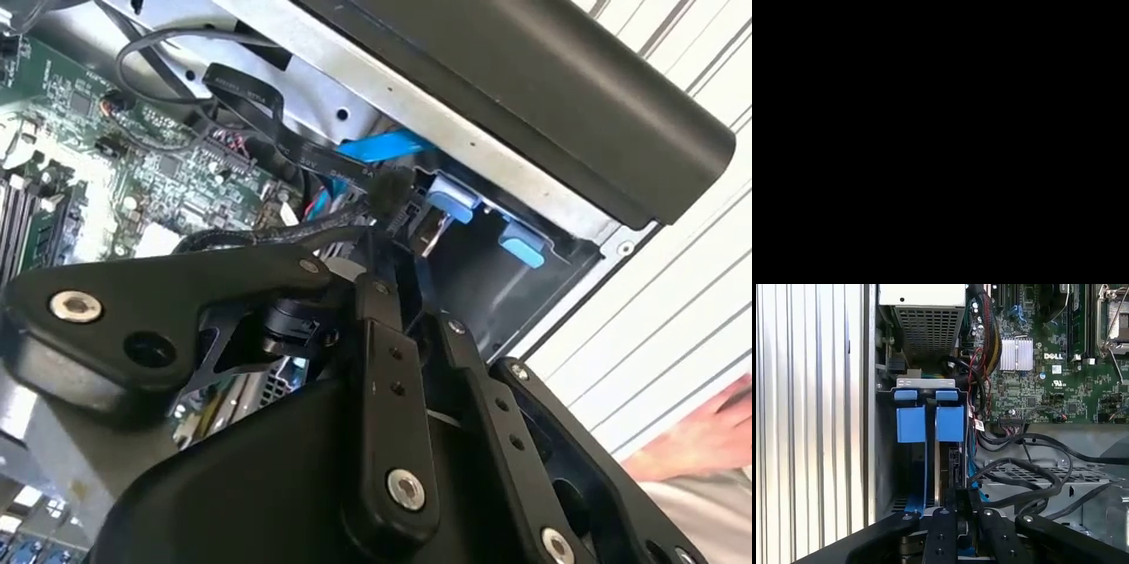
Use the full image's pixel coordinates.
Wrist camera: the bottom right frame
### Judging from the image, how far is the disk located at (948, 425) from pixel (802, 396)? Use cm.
24.5

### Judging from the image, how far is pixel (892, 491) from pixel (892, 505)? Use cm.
1.6

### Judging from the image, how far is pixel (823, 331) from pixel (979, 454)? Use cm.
27.7

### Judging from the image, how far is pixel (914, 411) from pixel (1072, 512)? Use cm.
19.4

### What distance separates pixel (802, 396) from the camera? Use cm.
31.5

